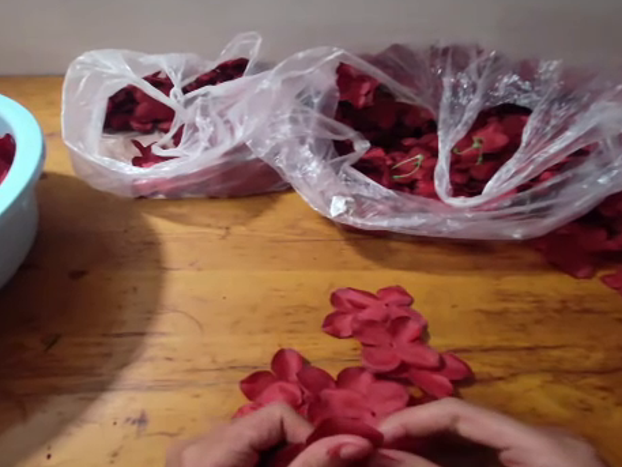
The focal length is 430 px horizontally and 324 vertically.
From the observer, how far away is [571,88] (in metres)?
0.348

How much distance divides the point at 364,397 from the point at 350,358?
3.7 cm

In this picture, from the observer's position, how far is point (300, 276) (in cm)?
33.9

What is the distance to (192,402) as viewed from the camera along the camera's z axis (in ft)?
0.833

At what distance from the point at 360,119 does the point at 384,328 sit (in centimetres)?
28.0

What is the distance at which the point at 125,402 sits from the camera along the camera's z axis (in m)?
0.248

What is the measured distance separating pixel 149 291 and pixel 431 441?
0.219 metres

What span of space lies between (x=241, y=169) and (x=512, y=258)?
24.6cm

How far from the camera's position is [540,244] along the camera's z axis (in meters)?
0.380

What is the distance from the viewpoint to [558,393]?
0.943 ft

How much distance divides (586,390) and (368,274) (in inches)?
6.28

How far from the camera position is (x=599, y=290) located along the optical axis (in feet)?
1.164

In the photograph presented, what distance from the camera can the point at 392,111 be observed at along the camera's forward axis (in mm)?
450

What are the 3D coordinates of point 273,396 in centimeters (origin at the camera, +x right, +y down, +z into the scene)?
(-2.4, 13.0, 25.7)

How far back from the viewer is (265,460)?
17.7cm

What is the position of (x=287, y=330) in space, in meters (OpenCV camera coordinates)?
(-0.018, 0.090, 0.301)

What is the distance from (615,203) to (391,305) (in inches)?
8.40

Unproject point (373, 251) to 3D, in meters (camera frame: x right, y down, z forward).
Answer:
(0.048, 0.019, 0.366)
